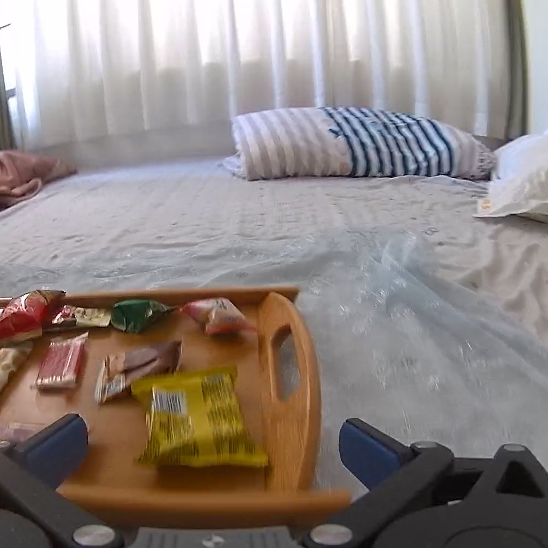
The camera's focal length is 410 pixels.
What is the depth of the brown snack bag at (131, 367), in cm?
31.9
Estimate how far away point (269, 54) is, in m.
1.33
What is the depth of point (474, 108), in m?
1.29
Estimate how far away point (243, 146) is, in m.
1.09
